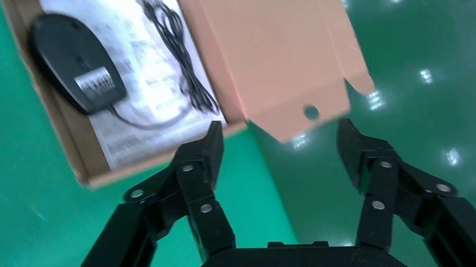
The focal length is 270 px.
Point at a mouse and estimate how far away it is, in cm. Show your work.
Position in the image: (74, 63)
Edge pixels: (49, 81), (100, 42)
Size in pixels = sqrt((100 - 49)**2 + (81 - 42)**2) = 64 px
Physical size ~ 6.1 cm
Depth = focal length * physical size / size in pixels = 270 * 6.1 / 64 = 25.7 cm
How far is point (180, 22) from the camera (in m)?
0.353
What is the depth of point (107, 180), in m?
0.257
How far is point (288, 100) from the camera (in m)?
0.360
